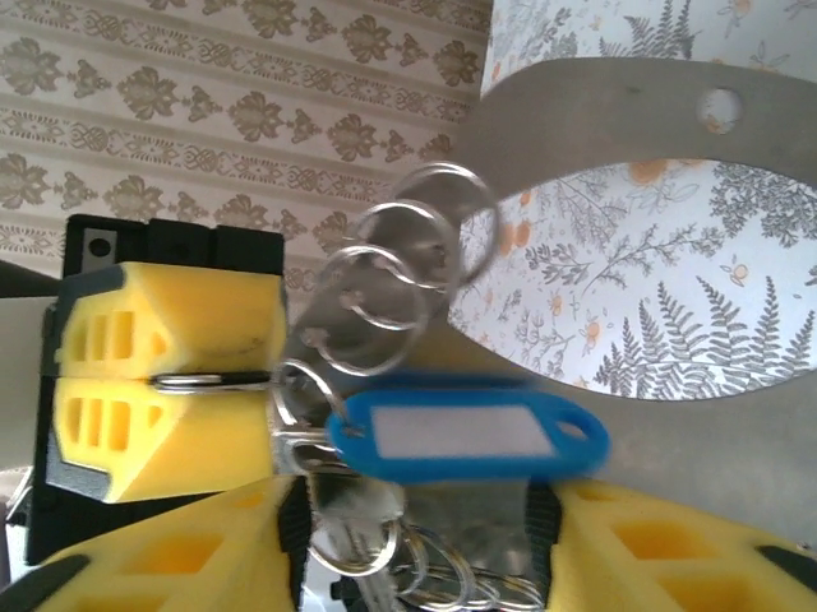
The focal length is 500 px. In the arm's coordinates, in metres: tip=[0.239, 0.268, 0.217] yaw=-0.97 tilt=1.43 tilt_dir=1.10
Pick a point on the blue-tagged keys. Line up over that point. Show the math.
Blue-tagged keys: at (466, 443)
Spot straight below the gripper: right of the image
Offset right in the image ≈ 0.019 m, after correcting for the viewing angle (in raw pixels, the point is left of the landing spot)
Offset up in the image ≈ 0.003 m
Image right, in the arm's axes = (cos(yaw), sin(yaw)) = (cos(-0.97), sin(-0.97)) = (0.565, -0.825)
Image up, in the arm's axes = (-sin(yaw), cos(yaw)) = (0.825, 0.565)
Move = offset right * image right + offset up * image up = 0.019 * (0.565, -0.825) + 0.003 * (0.825, 0.565) = (0.013, -0.014) m
Target = tip + move = (0.239, 0.268) + (0.013, -0.014) = (0.252, 0.254) m
Length of the move = sqrt(0.013^2 + (-0.014)^2) = 0.019 m
Lined up to begin with (within 0.02 m)? 0.019 < 0.02, so yes
